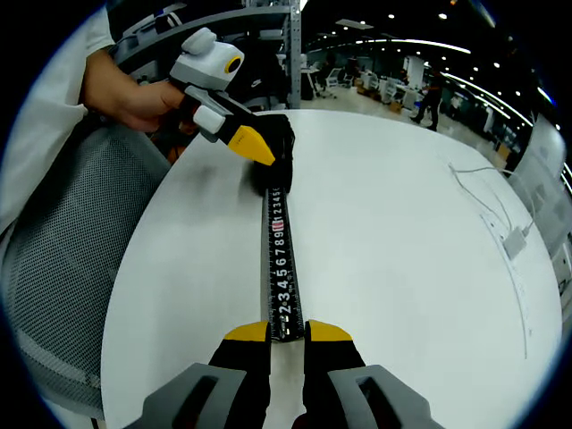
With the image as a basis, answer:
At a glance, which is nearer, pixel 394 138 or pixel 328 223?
pixel 328 223

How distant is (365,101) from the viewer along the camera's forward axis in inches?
116.46

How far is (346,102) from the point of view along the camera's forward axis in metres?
2.722

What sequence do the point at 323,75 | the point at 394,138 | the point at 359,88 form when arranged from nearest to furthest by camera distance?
the point at 394,138 → the point at 323,75 → the point at 359,88

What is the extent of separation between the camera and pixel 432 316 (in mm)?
131

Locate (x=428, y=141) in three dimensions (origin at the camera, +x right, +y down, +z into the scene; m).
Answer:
(0.400, -0.245, 0.389)

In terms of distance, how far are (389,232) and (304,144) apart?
0.686 ft

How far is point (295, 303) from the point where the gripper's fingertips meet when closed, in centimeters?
1.3

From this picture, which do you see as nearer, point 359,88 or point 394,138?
point 394,138

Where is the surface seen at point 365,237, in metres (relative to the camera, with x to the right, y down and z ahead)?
(0.082, 0.010, 0.189)

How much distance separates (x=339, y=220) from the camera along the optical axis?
0.203 m

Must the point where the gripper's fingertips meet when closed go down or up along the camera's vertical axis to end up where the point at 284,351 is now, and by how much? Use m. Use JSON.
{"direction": "down", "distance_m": 0.033}

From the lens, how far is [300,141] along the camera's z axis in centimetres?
31.4

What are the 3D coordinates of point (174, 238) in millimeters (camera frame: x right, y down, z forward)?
(-127, 12, 185)

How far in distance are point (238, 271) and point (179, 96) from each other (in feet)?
0.643

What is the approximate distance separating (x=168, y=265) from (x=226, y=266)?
6.6 centimetres

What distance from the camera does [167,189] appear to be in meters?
0.241

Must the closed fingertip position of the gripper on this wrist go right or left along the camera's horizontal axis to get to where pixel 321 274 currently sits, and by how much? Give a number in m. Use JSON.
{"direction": "right", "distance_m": 0.025}

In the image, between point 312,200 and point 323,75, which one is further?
point 323,75

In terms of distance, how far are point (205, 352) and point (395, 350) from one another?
0.158 meters

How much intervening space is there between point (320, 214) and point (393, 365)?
0.171m

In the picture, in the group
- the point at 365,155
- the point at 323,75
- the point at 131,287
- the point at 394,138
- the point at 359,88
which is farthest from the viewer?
the point at 359,88

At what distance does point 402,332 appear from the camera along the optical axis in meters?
0.126

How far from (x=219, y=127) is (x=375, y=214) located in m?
0.200

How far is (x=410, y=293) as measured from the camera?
0.487ft

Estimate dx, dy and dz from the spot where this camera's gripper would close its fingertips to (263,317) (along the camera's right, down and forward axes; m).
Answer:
(-0.024, 0.011, 0.014)

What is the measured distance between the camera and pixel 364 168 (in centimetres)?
26.7
